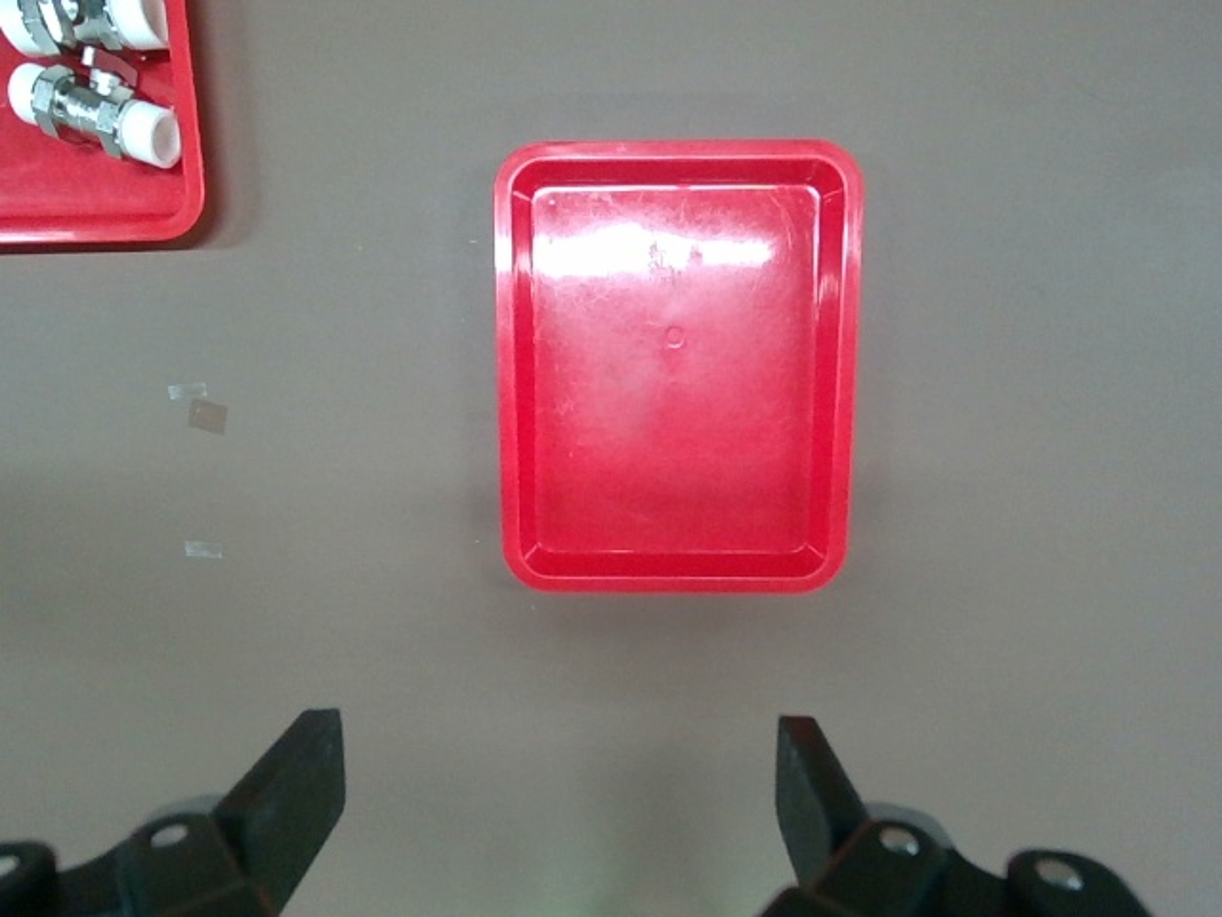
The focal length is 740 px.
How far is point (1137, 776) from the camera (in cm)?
61.8
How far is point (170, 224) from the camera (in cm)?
54.0
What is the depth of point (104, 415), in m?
0.592
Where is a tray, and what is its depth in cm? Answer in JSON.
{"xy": [676, 277], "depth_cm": 56.0}
